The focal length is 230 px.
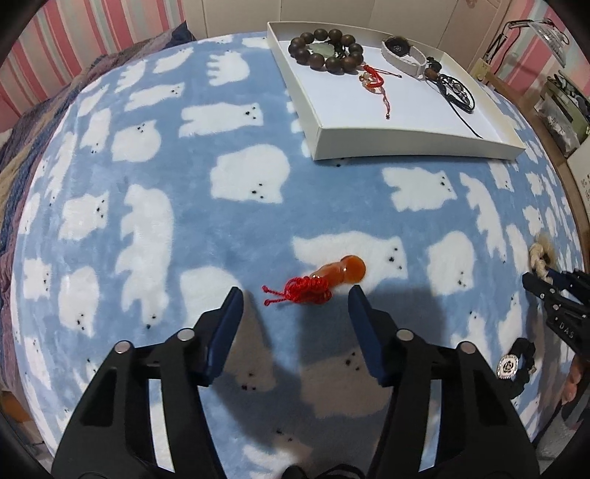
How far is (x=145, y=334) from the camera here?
110 millimetres

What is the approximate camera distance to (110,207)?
0.134 meters

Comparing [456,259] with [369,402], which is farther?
[456,259]

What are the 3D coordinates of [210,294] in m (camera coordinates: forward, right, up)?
(0.124, -0.050, -0.035)

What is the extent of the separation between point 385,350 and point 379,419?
0.295ft

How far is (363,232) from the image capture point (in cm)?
14.6

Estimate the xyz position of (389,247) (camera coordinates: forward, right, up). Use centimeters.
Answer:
(14.4, 6.4, -0.8)

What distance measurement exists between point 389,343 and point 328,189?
0.364 ft

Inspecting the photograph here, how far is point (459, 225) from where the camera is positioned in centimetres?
15.7

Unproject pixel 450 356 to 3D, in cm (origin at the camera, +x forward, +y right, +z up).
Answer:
(6.2, 5.9, -4.6)

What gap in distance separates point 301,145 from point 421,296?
0.141 meters

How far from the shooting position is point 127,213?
0.134 meters

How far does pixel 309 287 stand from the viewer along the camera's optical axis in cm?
11.8

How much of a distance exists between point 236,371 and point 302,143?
0.539ft

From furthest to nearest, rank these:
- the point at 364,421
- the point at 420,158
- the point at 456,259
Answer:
1. the point at 420,158
2. the point at 456,259
3. the point at 364,421

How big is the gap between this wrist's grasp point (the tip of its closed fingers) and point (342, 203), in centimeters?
6.8

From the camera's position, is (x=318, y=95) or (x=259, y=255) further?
(x=318, y=95)

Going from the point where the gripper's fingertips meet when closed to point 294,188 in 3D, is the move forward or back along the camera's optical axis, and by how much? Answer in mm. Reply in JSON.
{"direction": "forward", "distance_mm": 22}

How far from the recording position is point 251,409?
10.3cm

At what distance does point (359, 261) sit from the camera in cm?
13.5

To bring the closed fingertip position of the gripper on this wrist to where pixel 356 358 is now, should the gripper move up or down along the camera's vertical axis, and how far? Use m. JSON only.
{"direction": "down", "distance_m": 0.039}

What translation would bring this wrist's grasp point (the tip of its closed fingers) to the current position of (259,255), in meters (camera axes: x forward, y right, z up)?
(0.005, -0.021, 0.023)

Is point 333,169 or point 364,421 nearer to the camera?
point 364,421

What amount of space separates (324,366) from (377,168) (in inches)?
5.76

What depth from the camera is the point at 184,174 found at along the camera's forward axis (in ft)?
0.487

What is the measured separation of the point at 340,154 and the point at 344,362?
5.50 inches

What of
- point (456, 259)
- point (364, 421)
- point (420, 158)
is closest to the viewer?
point (364, 421)
